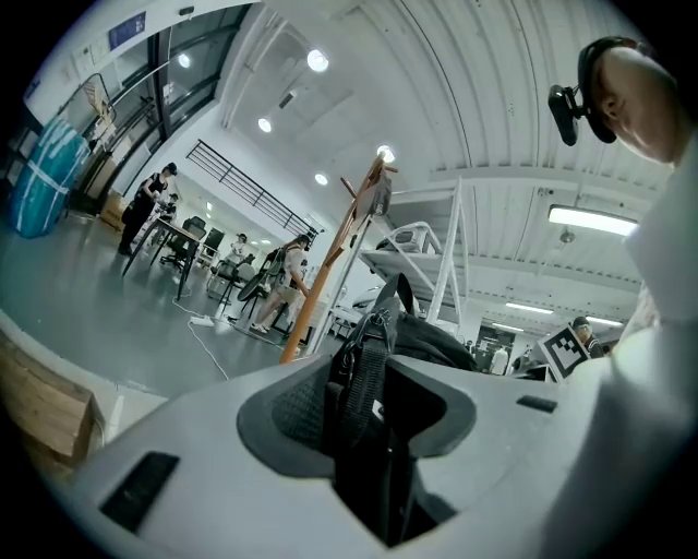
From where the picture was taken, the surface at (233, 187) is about 4.24 m away.
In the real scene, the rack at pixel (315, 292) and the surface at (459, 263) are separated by 1.47 m, point to point.
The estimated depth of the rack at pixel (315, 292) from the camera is 0.48 m.
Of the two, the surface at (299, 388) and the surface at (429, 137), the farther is the surface at (429, 137).
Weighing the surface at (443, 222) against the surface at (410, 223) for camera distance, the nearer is the surface at (443, 222).
